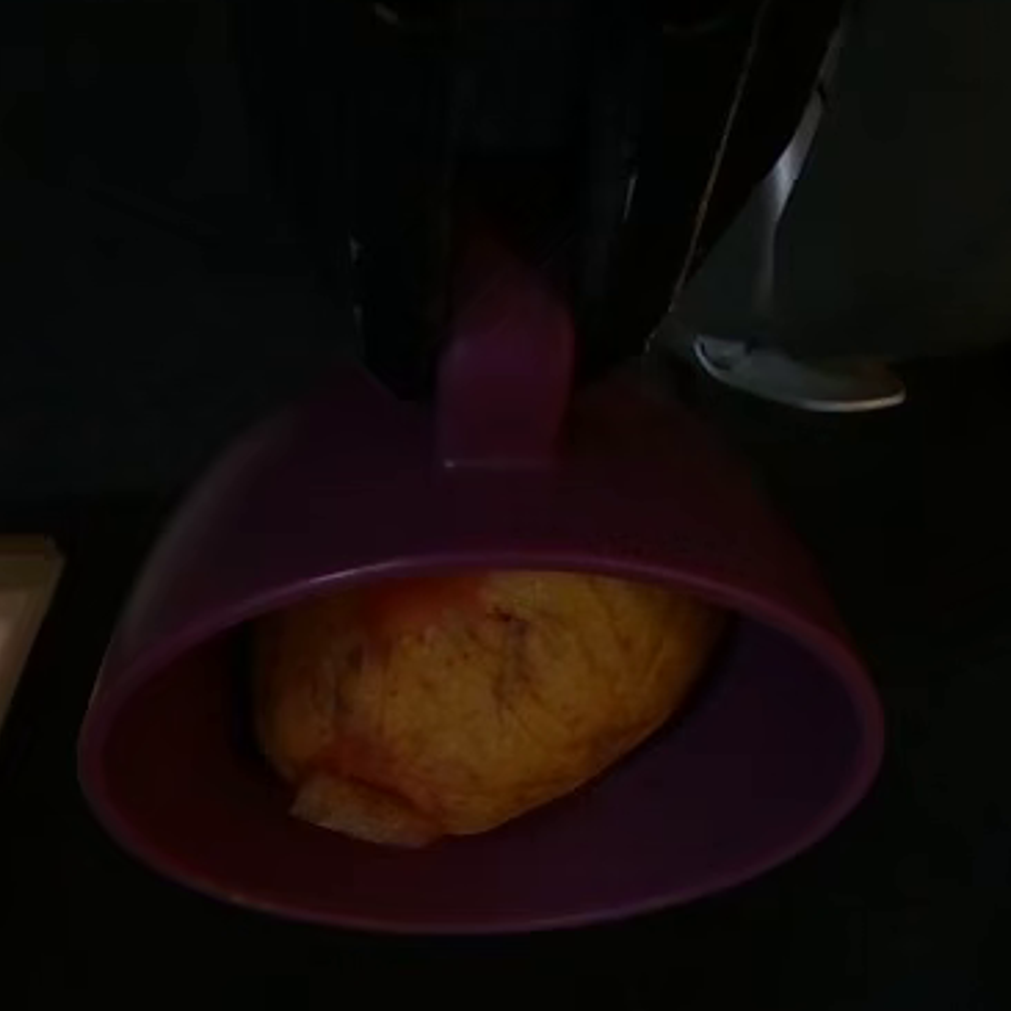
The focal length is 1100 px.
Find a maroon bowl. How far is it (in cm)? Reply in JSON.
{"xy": [553, 509], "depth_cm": 9.0}
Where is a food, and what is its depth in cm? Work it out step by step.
Location: (432, 708)
Endpoints: (257, 724), (686, 689)
Span in the image = sqrt((686 - 257)**2 + (724 - 689)**2) = 430 px
Real span ~ 5.6 cm
Depth = focal length * real span / span in the image = 1100 * 5.6 / 430 = 14.3 cm
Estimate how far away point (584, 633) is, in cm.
12.6
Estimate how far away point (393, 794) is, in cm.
13.9
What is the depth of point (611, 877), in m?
0.16
